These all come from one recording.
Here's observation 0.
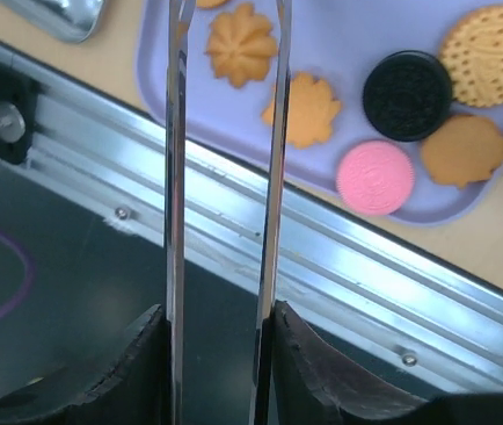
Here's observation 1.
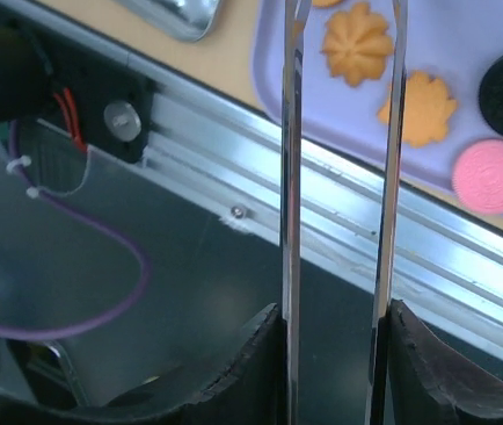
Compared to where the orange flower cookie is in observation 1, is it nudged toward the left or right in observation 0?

left

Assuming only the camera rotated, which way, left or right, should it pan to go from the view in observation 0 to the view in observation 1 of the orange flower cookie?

left

